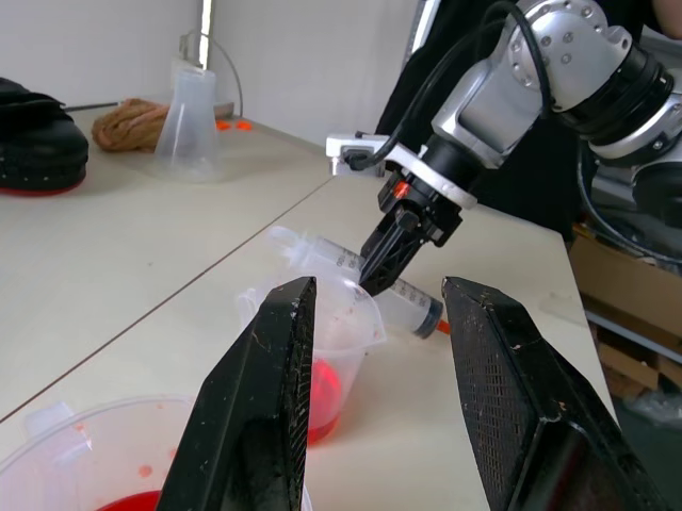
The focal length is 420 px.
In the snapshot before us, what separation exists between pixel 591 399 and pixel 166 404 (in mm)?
141

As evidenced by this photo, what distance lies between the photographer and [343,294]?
260mm

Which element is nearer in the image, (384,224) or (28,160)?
(384,224)

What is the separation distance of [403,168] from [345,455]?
0.641 ft

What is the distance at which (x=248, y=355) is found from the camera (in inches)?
2.69

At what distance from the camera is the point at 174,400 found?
0.155 metres

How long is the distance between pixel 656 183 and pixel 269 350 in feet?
1.045

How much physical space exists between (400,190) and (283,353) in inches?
9.56

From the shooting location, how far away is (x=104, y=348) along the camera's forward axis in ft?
0.926

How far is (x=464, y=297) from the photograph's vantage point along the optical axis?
0.089 metres

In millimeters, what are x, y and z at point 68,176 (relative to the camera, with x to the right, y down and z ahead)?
(-279, -85, 430)

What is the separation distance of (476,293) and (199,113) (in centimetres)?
50.6

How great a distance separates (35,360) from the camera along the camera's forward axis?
0.857 feet

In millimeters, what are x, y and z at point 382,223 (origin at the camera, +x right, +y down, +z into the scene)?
(31, -26, 312)

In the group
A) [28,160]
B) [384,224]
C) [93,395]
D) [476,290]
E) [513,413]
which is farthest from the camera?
[28,160]

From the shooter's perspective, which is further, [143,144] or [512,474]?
[143,144]

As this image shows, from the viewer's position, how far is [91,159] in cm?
51.3

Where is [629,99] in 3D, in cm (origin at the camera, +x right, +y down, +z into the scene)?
(18.4, -10.1, 26.3)

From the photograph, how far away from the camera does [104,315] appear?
12.09 inches

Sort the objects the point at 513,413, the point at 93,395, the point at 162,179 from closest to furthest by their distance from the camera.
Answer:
the point at 513,413, the point at 93,395, the point at 162,179

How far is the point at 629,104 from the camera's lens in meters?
0.264
